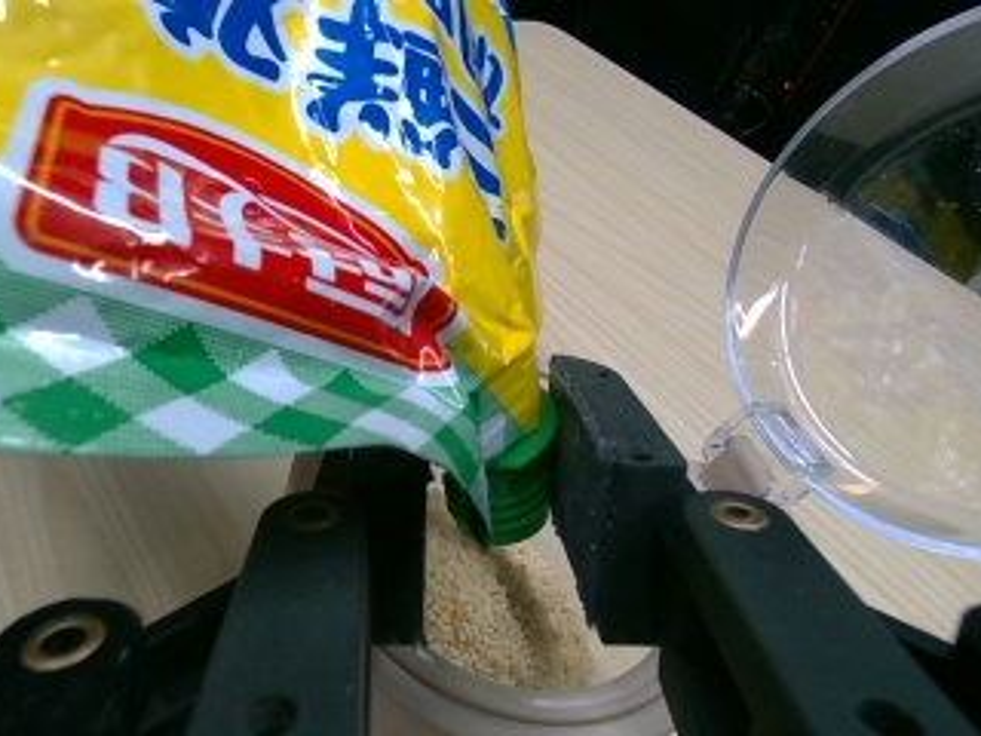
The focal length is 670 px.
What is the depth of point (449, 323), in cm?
6.9
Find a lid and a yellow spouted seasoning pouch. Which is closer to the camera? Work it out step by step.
Lid: pixel (902, 286), depth ~ 11.9 cm
Yellow spouted seasoning pouch: pixel (157, 237), depth ~ 4.9 cm
Compare the depths: 4.9 < 11.9
Closer: yellow spouted seasoning pouch
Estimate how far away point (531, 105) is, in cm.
48.0
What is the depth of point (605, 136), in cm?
47.3
